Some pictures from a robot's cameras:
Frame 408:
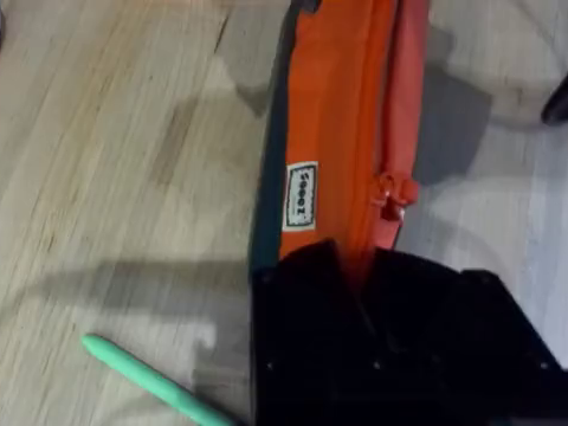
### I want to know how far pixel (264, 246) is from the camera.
24.8 centimeters

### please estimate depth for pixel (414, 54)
21.6 centimeters

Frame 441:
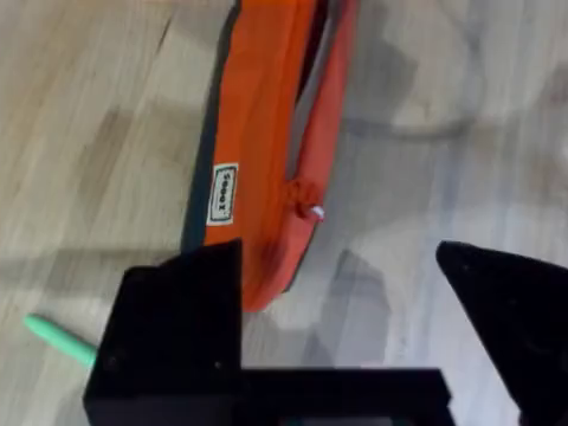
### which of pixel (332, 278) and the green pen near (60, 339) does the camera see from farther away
Pixel (332, 278)

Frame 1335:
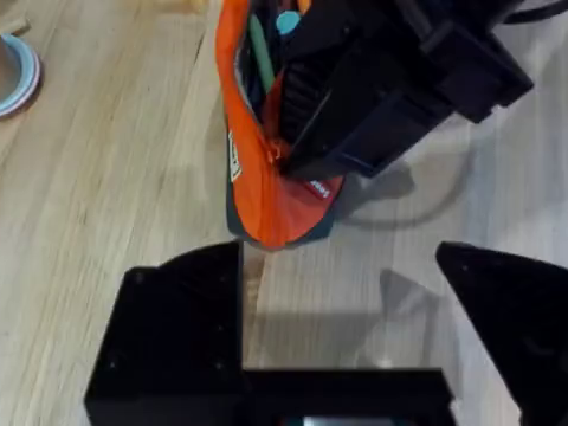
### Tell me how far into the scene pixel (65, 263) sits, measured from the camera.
31.6 centimeters

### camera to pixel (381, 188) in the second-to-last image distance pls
33.4 centimeters

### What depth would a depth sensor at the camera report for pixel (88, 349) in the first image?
22.5 centimeters

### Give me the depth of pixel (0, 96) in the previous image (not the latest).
26.4 centimeters

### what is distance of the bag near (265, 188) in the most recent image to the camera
26.1 centimeters

